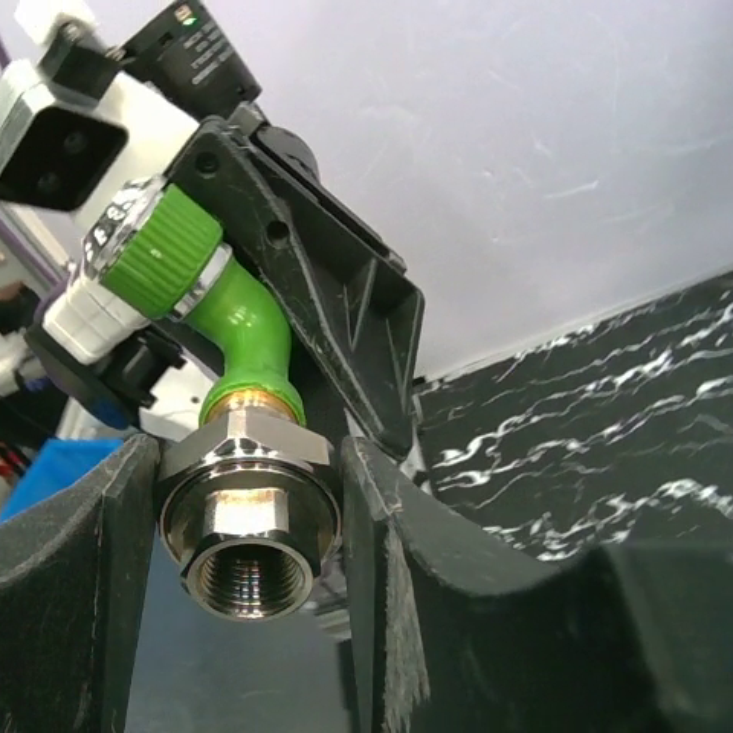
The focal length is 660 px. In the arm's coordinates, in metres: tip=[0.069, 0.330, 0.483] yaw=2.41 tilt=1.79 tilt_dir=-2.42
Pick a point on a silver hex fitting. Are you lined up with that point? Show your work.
Silver hex fitting: at (248, 484)
Where the gripper would land if lowered straight down: (248, 451)
Error right in the image ≈ 0.004 m
Error up in the image ≈ -0.017 m
Image right, in the arm's axes = (cos(yaw), sin(yaw)) = (cos(2.41), sin(2.41)) = (-0.744, 0.668)
Image up, in the arm's axes = (-sin(yaw), cos(yaw)) = (-0.668, -0.744)
Move = error right × image right + error up × image up = 0.004 × (-0.744, 0.668) + (-0.017) × (-0.668, -0.744) = (0.008, 0.015) m
Target = tip + move = (0.069, 0.330) + (0.008, 0.015) = (0.077, 0.345) m
Length of the move = √(0.008² + 0.015²) = 0.017 m
Lined up (within 0.02 m)? 0.017 < 0.02, so yes
